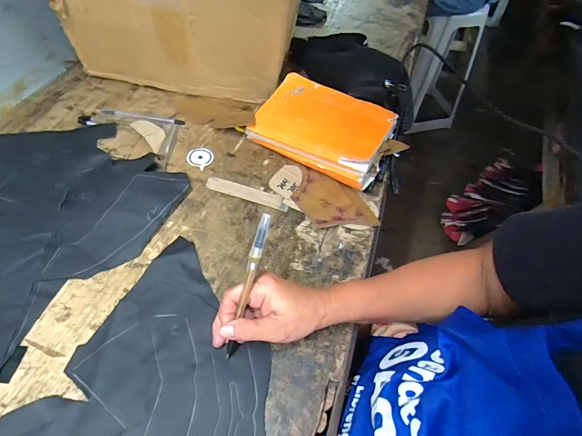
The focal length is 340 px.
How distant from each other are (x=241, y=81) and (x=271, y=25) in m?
0.111

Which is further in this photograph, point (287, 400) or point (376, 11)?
point (376, 11)

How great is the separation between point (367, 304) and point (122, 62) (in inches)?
21.71

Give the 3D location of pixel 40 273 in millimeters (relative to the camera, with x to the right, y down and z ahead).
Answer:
(-291, 65, 392)

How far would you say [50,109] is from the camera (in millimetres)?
562

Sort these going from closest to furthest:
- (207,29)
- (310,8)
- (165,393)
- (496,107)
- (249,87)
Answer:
1. (165,393)
2. (207,29)
3. (249,87)
4. (310,8)
5. (496,107)

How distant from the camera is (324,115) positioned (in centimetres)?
52.1

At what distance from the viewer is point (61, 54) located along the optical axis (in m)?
0.624

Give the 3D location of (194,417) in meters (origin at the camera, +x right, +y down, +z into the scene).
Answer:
(-0.091, 0.188, 0.316)

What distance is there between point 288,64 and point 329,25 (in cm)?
24.0

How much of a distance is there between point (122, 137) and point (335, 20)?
0.601 meters

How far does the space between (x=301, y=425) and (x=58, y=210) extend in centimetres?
39.1

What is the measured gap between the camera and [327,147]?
1.590 ft

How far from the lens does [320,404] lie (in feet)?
1.099

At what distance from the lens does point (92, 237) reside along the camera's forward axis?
0.420 meters

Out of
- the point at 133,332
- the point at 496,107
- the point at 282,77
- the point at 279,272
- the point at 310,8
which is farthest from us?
the point at 496,107

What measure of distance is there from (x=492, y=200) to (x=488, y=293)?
114.0 centimetres

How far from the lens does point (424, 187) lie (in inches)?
60.49

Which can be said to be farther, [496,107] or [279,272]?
[496,107]

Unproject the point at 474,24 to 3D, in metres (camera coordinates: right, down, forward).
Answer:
(0.754, -0.797, 1.382)

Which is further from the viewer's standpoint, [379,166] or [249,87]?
[249,87]

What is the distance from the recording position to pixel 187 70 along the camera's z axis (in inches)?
22.29

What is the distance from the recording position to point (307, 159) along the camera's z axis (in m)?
0.493
